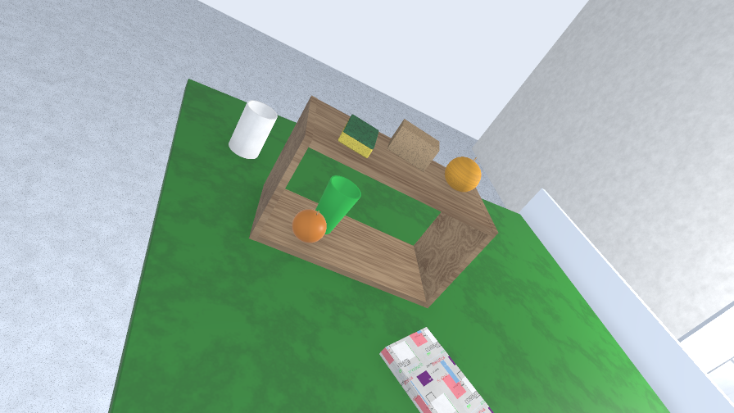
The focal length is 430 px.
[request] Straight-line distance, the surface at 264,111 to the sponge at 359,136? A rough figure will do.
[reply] Approx. 359 millimeters
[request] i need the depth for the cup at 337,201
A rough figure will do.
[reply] Approx. 842 millimeters
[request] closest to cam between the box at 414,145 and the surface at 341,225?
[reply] The box at 414,145
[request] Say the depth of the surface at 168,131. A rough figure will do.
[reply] Approx. 2429 millimeters
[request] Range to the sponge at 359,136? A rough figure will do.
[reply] Approx. 733 millimeters
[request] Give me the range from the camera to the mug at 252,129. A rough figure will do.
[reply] Approx. 944 millimeters
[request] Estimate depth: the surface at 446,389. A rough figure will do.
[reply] Approx. 731 millimeters
